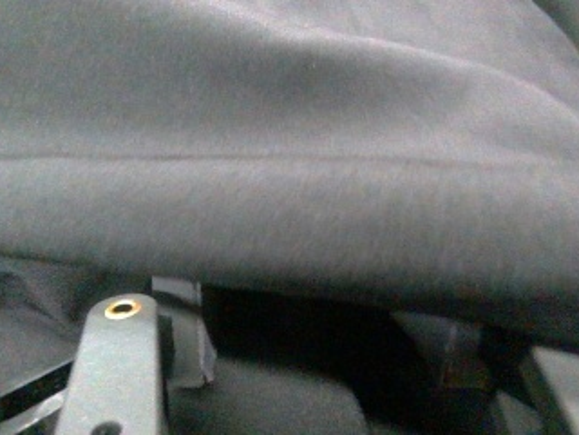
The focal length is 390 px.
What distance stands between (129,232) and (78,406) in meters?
0.030

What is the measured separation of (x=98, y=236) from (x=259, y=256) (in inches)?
1.20

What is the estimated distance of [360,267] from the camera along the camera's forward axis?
6.5cm

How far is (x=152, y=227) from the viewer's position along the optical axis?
0.069 meters

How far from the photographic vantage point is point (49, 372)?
0.062 metres

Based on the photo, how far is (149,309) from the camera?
0.226 feet

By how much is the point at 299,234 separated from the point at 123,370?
0.033 m

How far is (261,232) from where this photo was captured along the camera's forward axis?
6.7 cm

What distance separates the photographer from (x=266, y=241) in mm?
67

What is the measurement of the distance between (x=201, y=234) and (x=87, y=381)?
2.8 cm

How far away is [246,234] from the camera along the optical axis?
2.64 inches

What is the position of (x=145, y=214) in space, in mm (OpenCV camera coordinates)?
(-26, -1, 70)

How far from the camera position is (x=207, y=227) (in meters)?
0.068

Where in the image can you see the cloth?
(303, 182)

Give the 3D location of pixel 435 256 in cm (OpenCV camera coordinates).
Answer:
(2.3, 0.6, 6.4)
